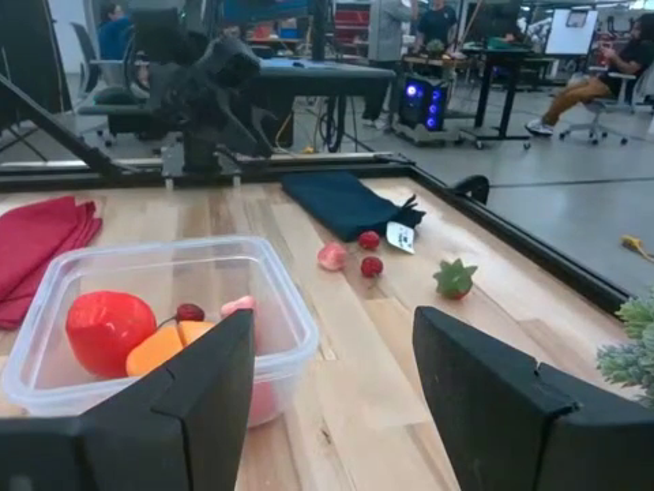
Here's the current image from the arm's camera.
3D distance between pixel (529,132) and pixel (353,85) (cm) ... 420.2
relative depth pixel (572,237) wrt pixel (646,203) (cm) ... -60.3
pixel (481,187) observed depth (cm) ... 70.0
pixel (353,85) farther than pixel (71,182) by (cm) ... 54.6
